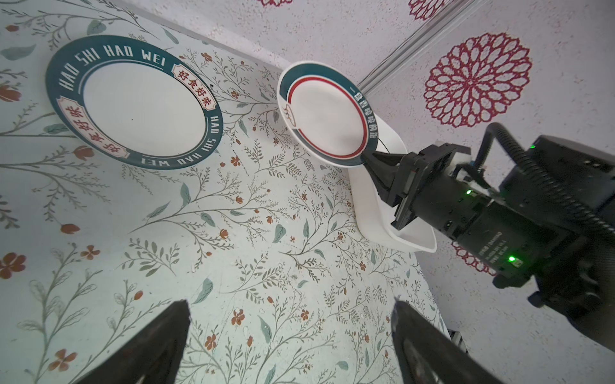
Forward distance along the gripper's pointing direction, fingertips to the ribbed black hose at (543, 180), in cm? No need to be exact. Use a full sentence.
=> Counting only the direction the gripper points, the ribbed black hose at (543, 180) is ahead of the jaw tips by 9 cm.
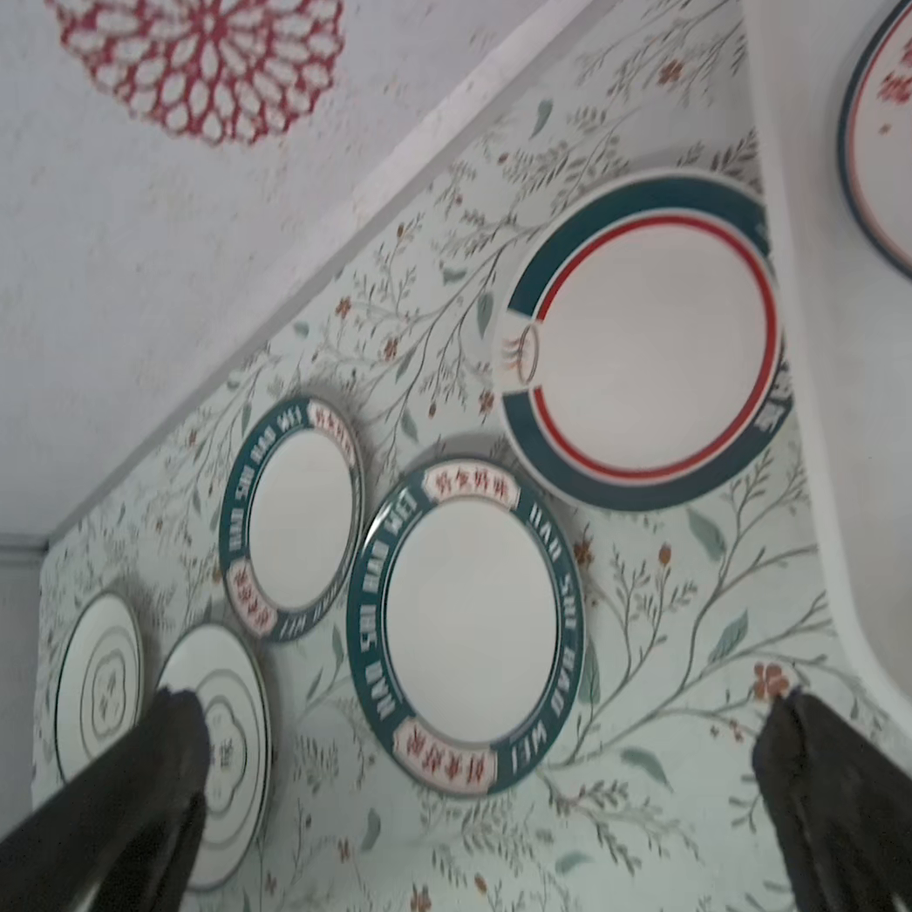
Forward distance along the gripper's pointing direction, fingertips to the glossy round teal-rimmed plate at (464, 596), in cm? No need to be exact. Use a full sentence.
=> Counting only the direction the gripper points, the glossy round teal-rimmed plate at (464, 596) is ahead of the jaw tips by 22 cm.
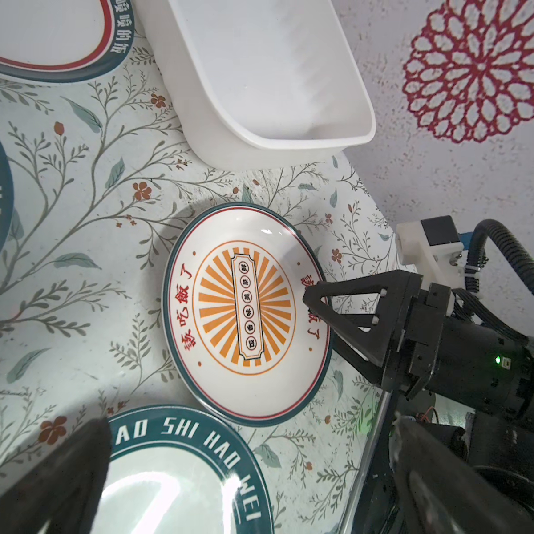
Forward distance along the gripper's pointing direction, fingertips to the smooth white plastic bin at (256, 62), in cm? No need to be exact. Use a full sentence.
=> Counting only the direction the gripper points, the smooth white plastic bin at (256, 62) is ahead of the jaw tips by 36 cm.
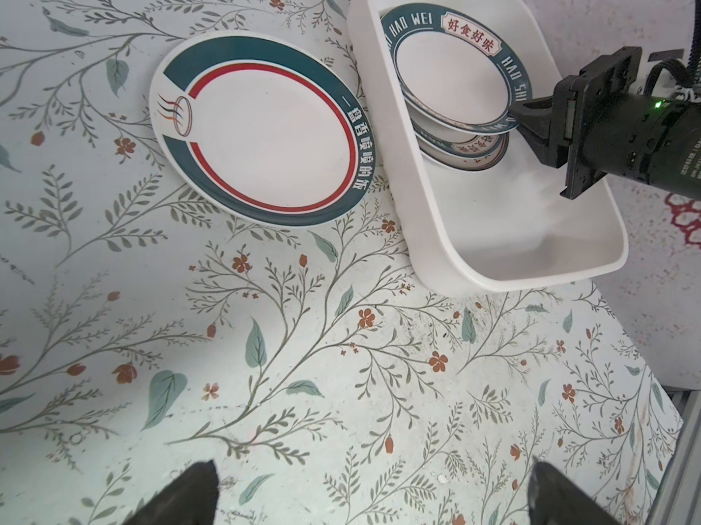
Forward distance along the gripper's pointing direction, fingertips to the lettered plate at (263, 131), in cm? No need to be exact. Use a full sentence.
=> Counting only the direction the gripper points, the lettered plate at (263, 131) is ahead of the jaw tips by 25 cm.
